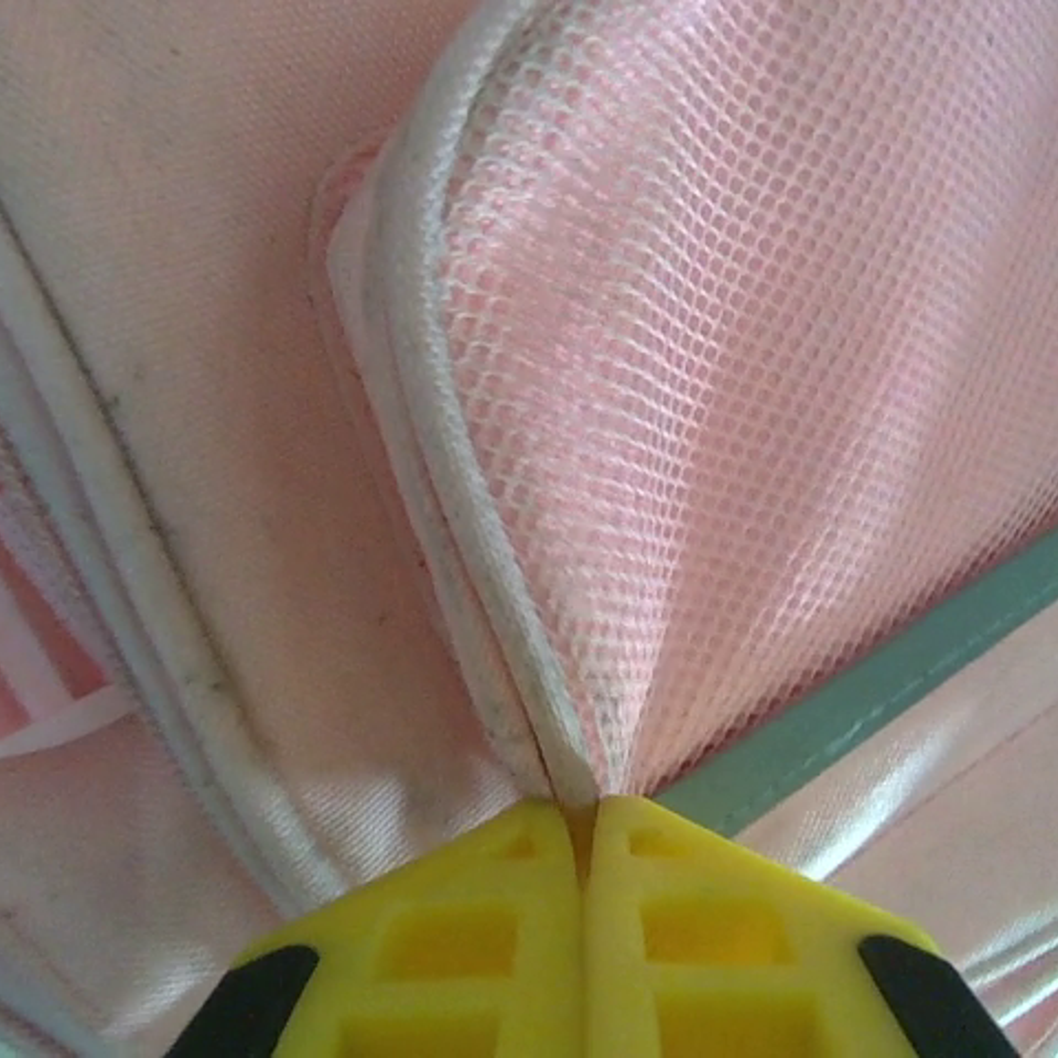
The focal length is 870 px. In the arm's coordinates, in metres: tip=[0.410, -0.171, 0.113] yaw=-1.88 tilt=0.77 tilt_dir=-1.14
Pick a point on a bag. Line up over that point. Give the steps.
Bag: pixel (424, 413)
Where the gripper would land: (489, 806)
Error right in the image ≈ -0.022 m
Error up in the image ≈ 0.045 m
Image right, in the arm's axes = (cos(yaw), sin(yaw)) = (cos(-1.88), sin(-1.88)) = (-0.304, -0.953)
Image up, in the arm's axes = (-sin(yaw), cos(yaw)) = (0.953, -0.304)
Move = error right × image right + error up × image up = -0.022 × (-0.304, -0.953) + 0.045 × (0.953, -0.304) = (0.050, 0.007) m
New position = tip + move = (0.410, -0.171) + (0.050, 0.007) = (0.460, -0.164) m
Distance to move = √(0.050² + 0.007²) = 0.050 m
Lined up to begin with (within 0.02 m)? 0.050 ≥ 0.02, so no
